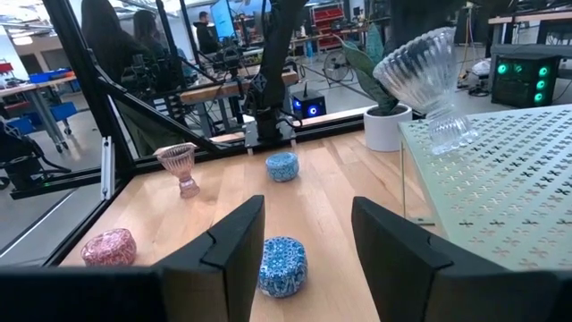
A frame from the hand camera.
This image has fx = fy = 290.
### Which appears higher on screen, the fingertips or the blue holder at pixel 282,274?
the fingertips

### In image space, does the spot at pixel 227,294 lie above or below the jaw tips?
below

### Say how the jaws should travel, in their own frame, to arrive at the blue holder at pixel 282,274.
1.2 cm to the left, then 15.4 cm down, then 13.5 cm forward

